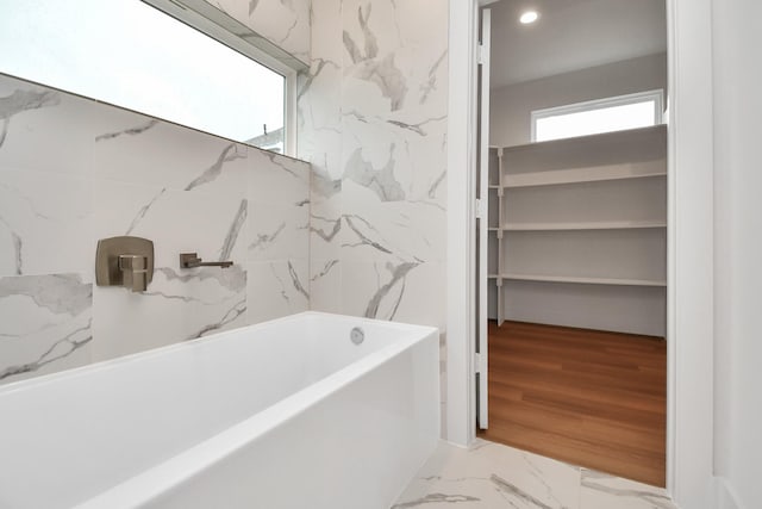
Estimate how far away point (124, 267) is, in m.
1.197
